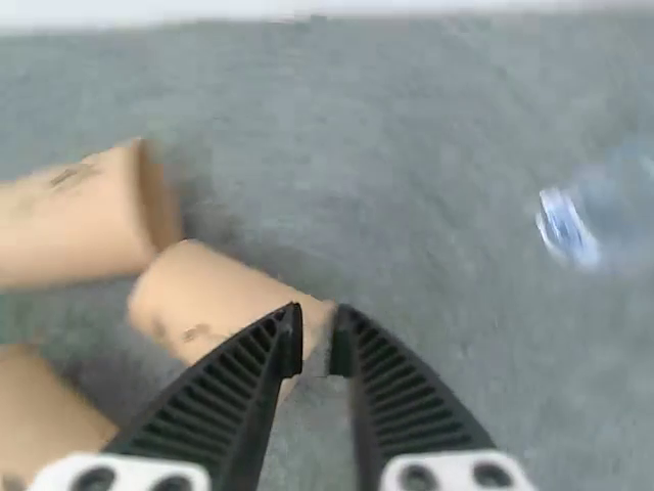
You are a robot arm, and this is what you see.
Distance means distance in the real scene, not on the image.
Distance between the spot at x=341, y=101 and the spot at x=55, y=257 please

20.5cm.

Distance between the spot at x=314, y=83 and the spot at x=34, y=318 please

23.1cm.

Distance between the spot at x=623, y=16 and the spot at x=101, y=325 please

46.8cm.

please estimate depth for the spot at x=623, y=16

39.3cm.

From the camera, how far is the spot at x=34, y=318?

26.3cm.

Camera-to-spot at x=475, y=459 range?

7.7cm.

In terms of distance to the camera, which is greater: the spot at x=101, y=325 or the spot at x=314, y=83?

The spot at x=314, y=83.

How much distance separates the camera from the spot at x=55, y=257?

22.4cm.

